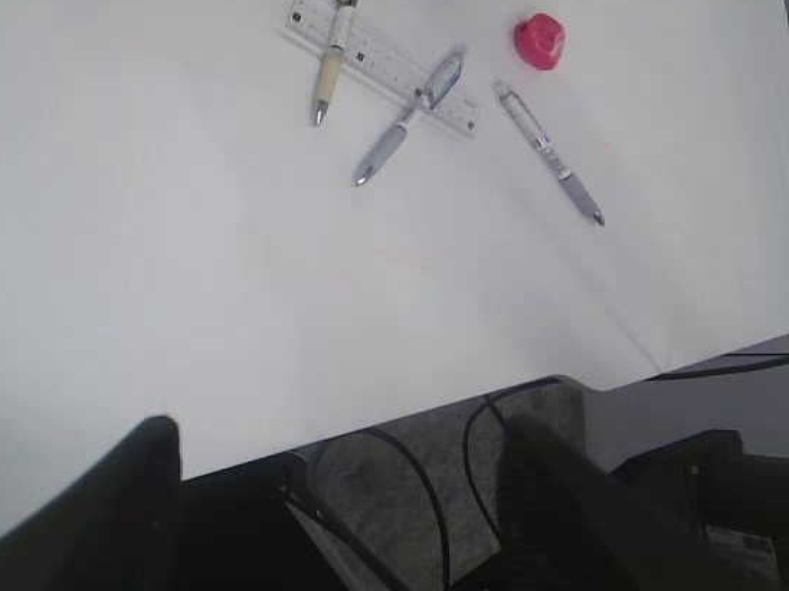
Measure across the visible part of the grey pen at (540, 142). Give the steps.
True size ≈ 15.3 cm
Edge pixels: (496, 80), (600, 225)
Size in pixels = √((600 − 496)² + (225 − 80)²) = 178 px
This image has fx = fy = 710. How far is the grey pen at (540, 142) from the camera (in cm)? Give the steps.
Distance = focal length × true size / size in pixels = 710 × 15.3 / 178 = 61.0 cm
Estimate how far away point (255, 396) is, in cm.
42.5
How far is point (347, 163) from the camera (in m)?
0.480
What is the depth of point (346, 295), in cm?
46.8
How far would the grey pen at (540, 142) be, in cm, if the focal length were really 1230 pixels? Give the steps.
Distance = focal length × true size / size in pixels = 1230 × 15.3 / 178 = 105.7 cm
